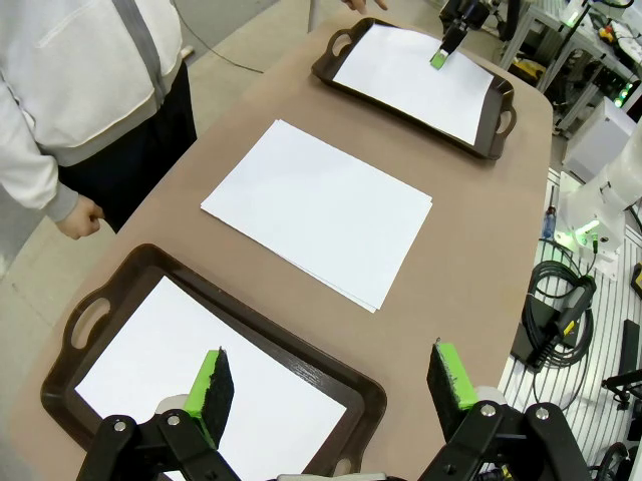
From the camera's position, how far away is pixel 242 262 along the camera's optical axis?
1.610 feet

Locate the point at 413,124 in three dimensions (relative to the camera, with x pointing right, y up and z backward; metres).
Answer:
(0.176, 0.218, -0.634)

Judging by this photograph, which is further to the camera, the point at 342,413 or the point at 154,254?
the point at 154,254

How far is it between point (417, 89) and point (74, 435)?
2.725 feet

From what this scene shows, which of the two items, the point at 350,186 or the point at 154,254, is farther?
the point at 350,186

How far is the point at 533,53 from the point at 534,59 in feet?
0.25

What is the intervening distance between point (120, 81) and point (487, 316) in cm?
67.7

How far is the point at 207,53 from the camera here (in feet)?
6.49

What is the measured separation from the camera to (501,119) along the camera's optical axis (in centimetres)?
66.4

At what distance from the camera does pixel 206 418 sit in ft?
0.35

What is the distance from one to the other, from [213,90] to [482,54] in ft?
6.32

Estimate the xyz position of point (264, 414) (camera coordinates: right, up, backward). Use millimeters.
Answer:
(-67, -212, -406)

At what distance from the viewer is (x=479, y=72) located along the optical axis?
2.315 feet

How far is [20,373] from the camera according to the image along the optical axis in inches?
43.32

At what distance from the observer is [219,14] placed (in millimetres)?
1928

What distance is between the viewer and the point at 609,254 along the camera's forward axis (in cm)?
71.9

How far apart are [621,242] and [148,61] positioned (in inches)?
42.90

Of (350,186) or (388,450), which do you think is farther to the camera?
(350,186)

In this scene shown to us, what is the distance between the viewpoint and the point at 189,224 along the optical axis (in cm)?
50.5

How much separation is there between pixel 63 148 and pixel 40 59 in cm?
16.8

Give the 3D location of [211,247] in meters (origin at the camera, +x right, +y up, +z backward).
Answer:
(-0.152, -0.007, -0.495)
